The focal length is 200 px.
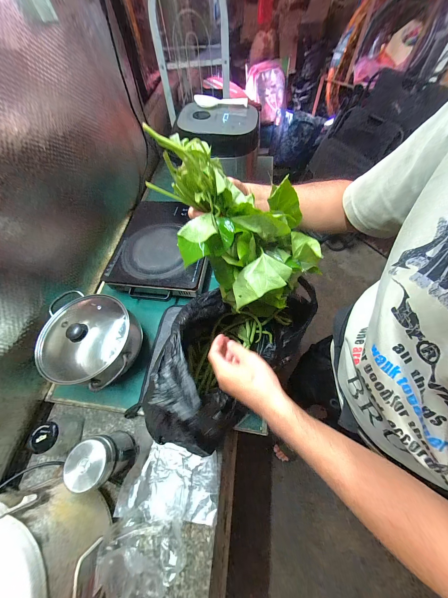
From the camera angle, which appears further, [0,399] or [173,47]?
[173,47]

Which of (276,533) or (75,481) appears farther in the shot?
(276,533)

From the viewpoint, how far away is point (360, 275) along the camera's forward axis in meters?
1.668

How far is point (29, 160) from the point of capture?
1.604 ft

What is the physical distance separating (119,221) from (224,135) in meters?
0.526

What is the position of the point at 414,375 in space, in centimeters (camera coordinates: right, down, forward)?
(21.6, 8.7, 23.0)

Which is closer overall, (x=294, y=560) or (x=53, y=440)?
(x=53, y=440)

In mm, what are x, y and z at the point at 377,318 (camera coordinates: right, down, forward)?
(200, 26, 265)

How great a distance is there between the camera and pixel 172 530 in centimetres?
42.7

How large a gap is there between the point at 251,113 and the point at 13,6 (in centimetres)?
67.8

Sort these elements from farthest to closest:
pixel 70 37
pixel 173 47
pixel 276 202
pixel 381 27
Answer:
1. pixel 381 27
2. pixel 173 47
3. pixel 70 37
4. pixel 276 202

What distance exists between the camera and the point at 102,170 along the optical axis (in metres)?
0.771

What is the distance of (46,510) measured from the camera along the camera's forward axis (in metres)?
0.341

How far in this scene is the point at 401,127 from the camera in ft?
4.078

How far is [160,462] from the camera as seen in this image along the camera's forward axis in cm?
48.1

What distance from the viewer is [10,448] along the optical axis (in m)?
0.492

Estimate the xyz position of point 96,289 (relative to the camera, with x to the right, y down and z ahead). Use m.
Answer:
(-0.452, -0.033, 0.718)

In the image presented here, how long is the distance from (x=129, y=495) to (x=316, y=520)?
1085mm

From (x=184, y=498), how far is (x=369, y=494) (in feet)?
1.366

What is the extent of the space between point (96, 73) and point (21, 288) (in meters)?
0.764

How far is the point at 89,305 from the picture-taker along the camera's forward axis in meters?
0.592

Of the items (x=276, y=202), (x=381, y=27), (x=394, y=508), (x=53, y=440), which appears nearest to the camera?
(x=394, y=508)

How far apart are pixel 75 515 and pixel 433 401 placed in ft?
1.894
